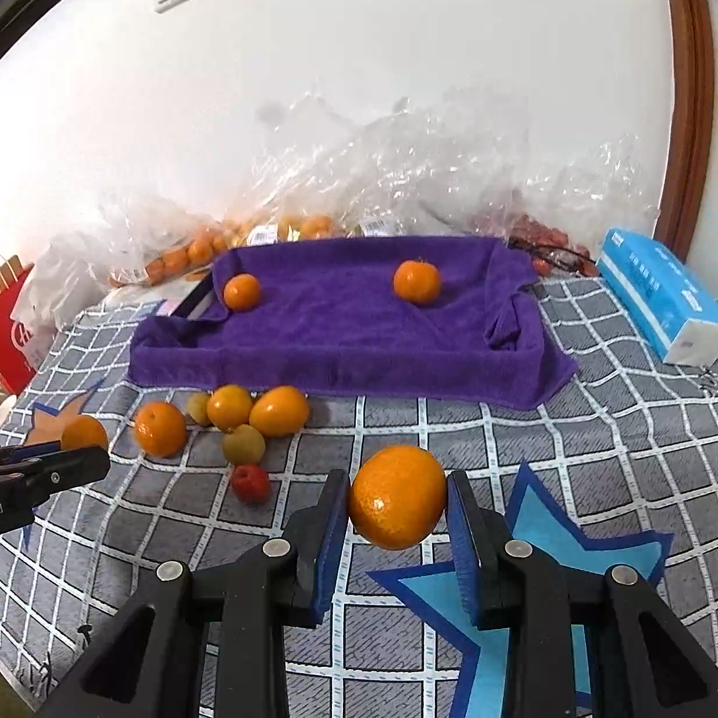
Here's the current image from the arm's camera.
- If the image is split into two equal columns numbered 0 and 1 from the left, which holds the small red fruit at <250, 483>, column 0 or column 1?
A: column 1 B: column 0
- B
- Pushing the blue tissue pack in a straight line until it touches the tangerine at <398, 488>: which way does the blue tissue pack travel in the camera's view, left or right?
A: left B: right
- A
- Starting above the blue tissue pack, does the gripper need to move right in the image to reach the tangerine at <398, 488>?
A: no B: yes
- A
- Which thirds line would the grey checked cloth at <692, 454> have to cross the centre of the frame to reach: right or left?
A: right B: left
- B
- If you ran a tape measure from the lens to each object, which of the small red fruit at <250, 483> or the tangerine at <398, 488> would give the larger reading?
A: the small red fruit B: the tangerine
- A
